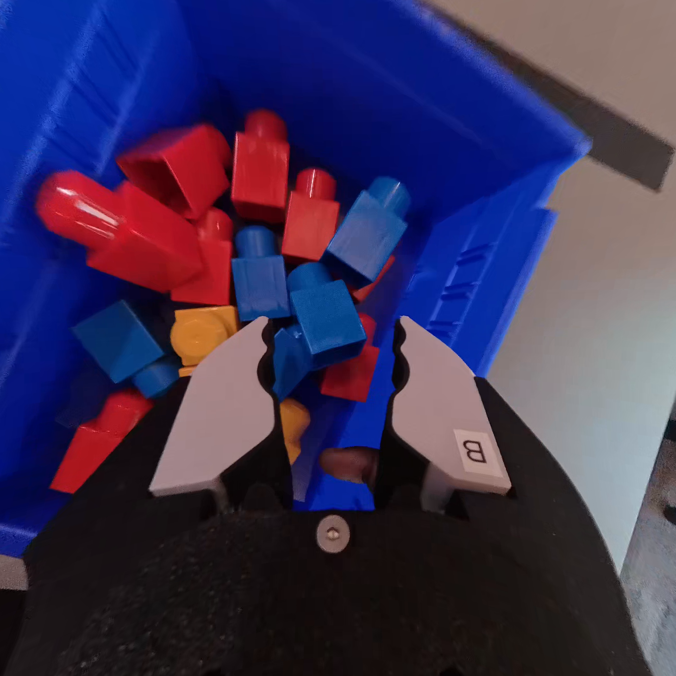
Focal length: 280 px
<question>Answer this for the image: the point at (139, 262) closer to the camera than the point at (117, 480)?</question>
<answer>no</answer>
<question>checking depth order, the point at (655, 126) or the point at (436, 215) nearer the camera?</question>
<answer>the point at (436, 215)</answer>
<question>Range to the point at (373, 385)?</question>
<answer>about 7.9in</answer>
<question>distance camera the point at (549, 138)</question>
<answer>about 5.1in</answer>
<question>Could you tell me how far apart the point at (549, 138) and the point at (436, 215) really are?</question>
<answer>about 3.3in</answer>
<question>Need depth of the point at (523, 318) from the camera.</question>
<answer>about 9.7in</answer>
